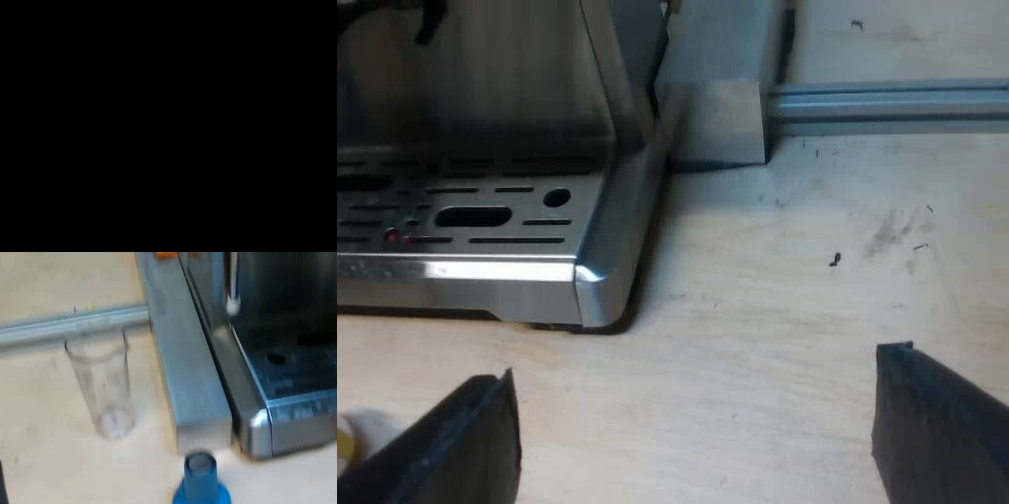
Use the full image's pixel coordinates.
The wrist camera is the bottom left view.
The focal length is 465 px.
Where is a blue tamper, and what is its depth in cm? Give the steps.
Position in the image: (201, 496)
Opposite edges: (175, 491), (228, 491)
Apparent size = 228 - 175 = 53 px
Real size: about 4.5 cm
Depth = focal length * real size / apparent size = 465 * 4.5 / 53 = 39.5 cm
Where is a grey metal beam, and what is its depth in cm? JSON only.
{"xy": [181, 335], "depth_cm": 49.0}
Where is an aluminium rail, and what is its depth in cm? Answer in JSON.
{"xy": [31, 328], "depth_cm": 55.8}
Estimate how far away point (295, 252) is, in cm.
44.6
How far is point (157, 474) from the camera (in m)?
0.437
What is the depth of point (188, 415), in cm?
41.6
